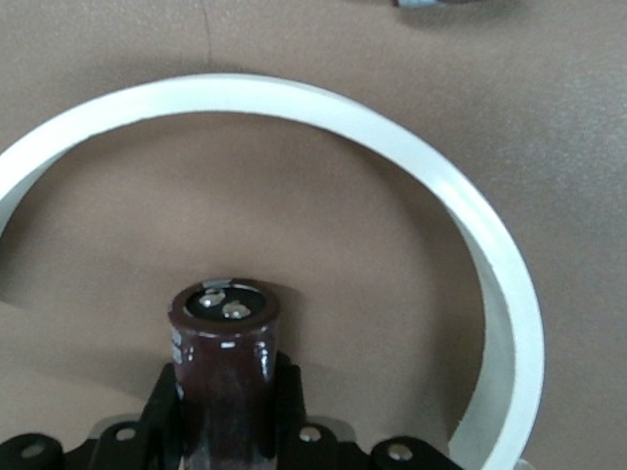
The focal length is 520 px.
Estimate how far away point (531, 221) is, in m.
0.140
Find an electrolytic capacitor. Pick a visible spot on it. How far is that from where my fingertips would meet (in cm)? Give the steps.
Where the fingertips would meet: at (230, 413), depth ≈ 16.4 cm
Electrolytic capacitor: at (225, 407), depth ≈ 13.3 cm
Forward = object depth − fingertip depth = 13.3 − 16.4 = -3.1 cm
Right of the fingertips ≈ 0.1 cm
Down from the fingertips ≈ -1.3 cm
Distance = √(forward² + right² + down²) = √((-3.1)² + 0.1² + (-1.3)²) = 3.4 cm
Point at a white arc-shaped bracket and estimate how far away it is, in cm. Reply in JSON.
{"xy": [233, 103], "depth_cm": 11.1}
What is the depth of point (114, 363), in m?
0.161
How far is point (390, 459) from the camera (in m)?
0.108
